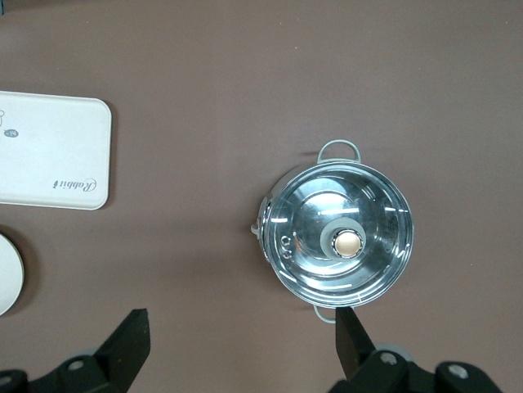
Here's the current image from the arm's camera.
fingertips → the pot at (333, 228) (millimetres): 325
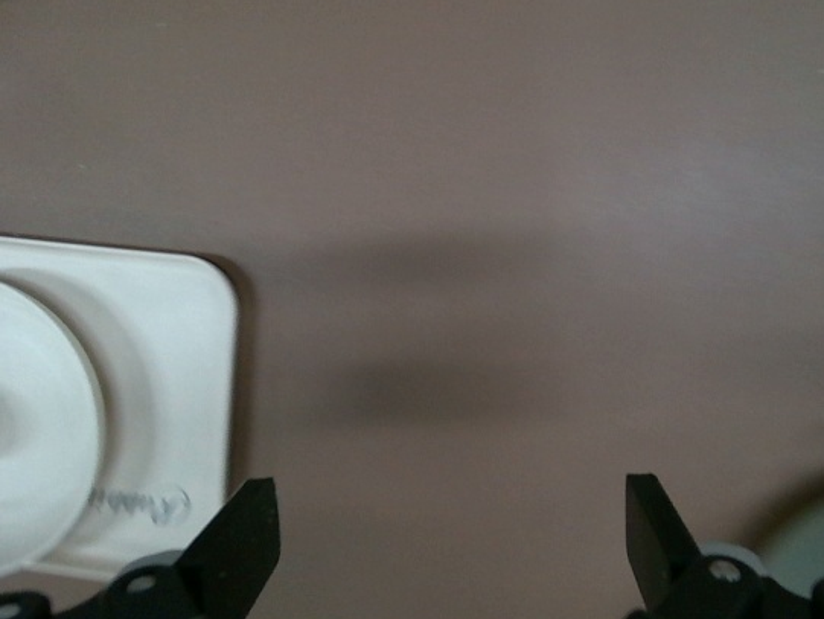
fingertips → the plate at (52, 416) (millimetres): 372
